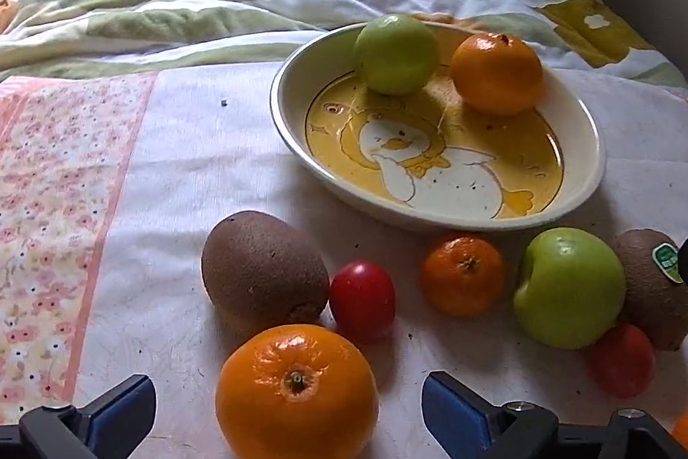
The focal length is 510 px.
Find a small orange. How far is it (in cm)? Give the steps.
Position in the image: (461, 277)
Opposite edges: (462, 234), (462, 316)
Apparent size = 316 - 234 = 82 px
Physical size ≈ 3.6 cm
Distance = focal length * physical size / apparent size = 510 * 3.6 / 82 = 22.4 cm
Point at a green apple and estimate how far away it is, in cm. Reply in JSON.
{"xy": [571, 281], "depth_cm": 19.0}
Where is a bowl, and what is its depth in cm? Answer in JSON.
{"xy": [420, 161], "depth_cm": 28.4}
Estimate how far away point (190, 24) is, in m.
0.752
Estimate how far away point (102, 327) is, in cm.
23.3
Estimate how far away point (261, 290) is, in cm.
20.5
